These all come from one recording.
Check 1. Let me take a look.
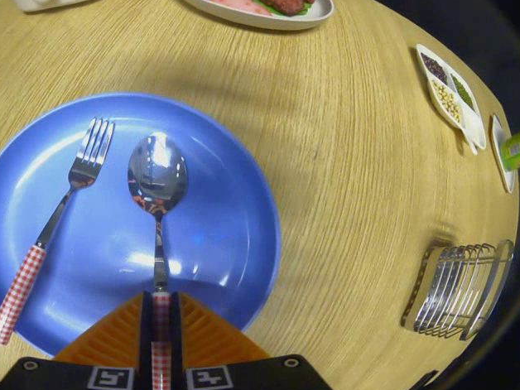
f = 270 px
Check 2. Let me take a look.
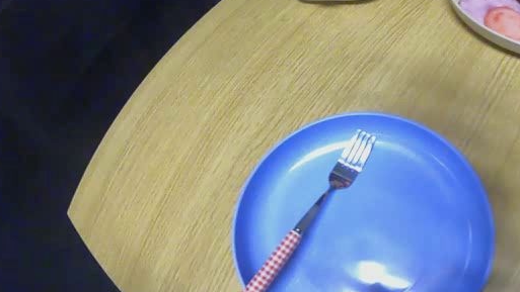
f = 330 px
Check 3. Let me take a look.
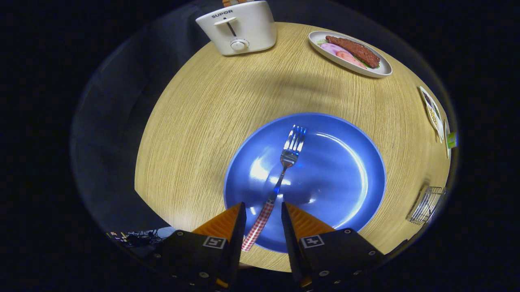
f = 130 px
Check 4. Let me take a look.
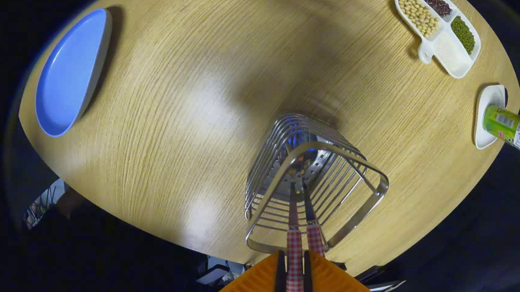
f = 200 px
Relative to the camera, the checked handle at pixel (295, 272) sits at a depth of 10 cm.
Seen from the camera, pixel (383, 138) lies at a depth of 20 cm.
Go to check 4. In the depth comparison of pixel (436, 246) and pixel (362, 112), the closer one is pixel (362, 112).
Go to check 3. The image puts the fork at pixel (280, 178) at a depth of 16 cm.
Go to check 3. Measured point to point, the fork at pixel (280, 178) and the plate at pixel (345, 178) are 8 cm apart.
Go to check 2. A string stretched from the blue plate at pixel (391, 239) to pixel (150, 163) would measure 29 cm.
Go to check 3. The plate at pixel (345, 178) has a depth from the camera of 14 cm.
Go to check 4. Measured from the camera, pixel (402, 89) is 18 cm away.
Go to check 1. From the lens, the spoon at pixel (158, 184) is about 16 cm away.
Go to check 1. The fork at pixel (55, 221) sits 13 cm from the camera.
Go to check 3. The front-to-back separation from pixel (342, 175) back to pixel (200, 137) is 5 cm.
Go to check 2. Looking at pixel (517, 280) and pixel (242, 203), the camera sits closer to pixel (517, 280).
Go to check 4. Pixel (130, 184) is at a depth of 23 cm.
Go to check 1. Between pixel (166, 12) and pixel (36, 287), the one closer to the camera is pixel (36, 287).
